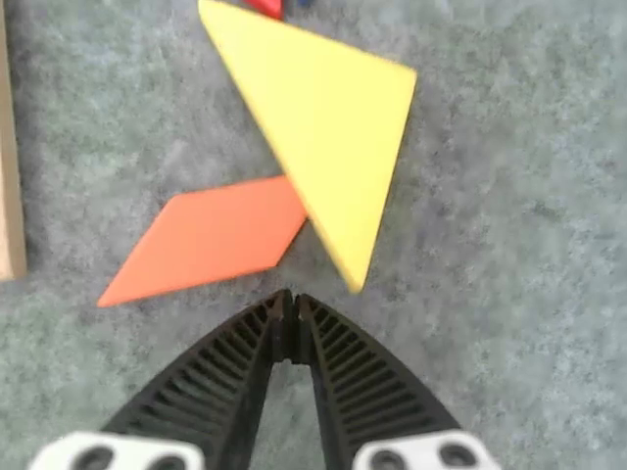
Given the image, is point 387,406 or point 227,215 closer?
point 387,406

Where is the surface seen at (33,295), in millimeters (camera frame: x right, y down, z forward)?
(-77, 18, 125)

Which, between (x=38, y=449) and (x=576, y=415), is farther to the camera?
(x=576, y=415)

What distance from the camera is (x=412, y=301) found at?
14.0 centimetres

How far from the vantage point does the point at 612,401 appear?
0.149 m

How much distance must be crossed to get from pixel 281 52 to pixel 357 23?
3.3 cm

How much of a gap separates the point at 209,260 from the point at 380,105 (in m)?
0.066

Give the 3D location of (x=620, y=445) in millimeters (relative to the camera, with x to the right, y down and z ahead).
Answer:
(105, 73, 149)

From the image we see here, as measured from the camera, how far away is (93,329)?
4.97 inches

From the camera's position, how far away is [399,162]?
143 mm

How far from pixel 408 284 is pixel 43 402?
0.110m

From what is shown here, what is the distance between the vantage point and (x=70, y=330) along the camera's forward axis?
12.5cm

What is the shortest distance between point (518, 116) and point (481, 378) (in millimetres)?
87

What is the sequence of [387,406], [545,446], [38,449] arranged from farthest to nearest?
[545,446], [38,449], [387,406]

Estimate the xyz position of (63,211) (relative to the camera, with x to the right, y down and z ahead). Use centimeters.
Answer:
(-7.0, -0.5, 12.7)

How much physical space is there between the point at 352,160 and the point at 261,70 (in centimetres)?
3.6

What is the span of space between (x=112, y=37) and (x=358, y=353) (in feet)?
0.374

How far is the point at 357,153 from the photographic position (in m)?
0.126

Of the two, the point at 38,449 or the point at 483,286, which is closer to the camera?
the point at 38,449

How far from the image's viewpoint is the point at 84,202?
0.420ft

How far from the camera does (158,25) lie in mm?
134

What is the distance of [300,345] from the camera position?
11.7 cm

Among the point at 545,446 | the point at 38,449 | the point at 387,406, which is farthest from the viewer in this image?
the point at 545,446
